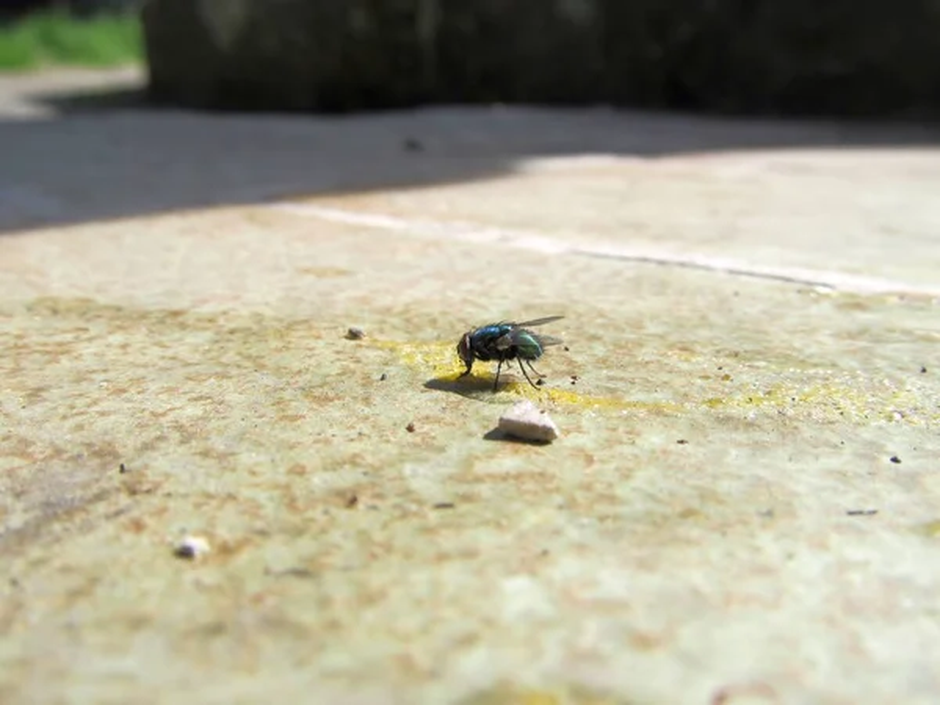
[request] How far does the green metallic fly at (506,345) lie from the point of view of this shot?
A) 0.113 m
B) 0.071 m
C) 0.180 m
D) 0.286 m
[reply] C
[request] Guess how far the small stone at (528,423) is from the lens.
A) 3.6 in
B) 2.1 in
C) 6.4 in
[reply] C
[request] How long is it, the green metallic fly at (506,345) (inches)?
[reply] 0.4 in
